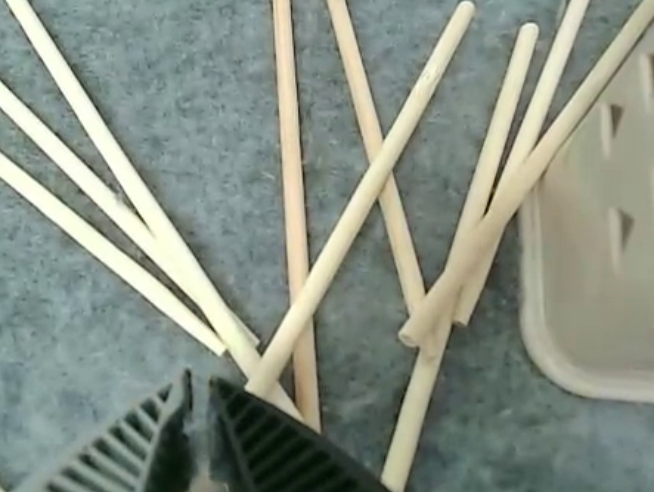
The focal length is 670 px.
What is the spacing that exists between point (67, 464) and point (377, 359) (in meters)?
0.097

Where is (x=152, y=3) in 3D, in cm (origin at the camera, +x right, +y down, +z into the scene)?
(-5.6, -7.8, 21.7)

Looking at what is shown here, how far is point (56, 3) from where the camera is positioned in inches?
8.38

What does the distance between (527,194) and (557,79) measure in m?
0.043

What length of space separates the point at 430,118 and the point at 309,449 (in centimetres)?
13.2

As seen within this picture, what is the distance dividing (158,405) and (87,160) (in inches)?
4.06

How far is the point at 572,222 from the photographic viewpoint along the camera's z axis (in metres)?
0.173

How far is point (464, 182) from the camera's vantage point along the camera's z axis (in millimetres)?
202

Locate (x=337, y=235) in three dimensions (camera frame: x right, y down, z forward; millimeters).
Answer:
(3, -3, 186)

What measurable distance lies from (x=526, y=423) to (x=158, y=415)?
4.04 inches

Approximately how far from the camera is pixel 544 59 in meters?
0.222

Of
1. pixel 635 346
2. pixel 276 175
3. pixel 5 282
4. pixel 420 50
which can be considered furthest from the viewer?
pixel 420 50

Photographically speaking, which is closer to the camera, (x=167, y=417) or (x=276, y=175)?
(x=167, y=417)

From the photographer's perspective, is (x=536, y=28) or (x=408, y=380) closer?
(x=408, y=380)

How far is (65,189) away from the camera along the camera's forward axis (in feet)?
0.613

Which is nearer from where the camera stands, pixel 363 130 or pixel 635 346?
pixel 635 346

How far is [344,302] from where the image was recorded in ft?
0.597

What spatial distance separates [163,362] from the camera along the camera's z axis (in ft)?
0.556

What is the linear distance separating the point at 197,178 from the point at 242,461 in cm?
11.1

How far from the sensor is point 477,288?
0.186m

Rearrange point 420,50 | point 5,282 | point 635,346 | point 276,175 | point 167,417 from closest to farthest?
point 167,417 → point 635,346 → point 5,282 → point 276,175 → point 420,50

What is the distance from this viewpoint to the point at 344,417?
169 mm

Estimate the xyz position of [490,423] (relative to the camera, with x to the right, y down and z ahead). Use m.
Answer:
(0.042, 0.045, 0.173)
